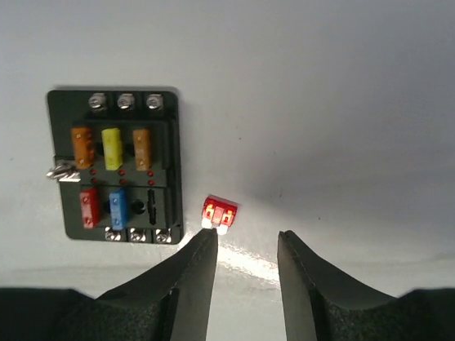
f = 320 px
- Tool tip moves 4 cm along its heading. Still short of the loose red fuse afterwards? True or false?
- False.
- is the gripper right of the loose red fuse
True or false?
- True.
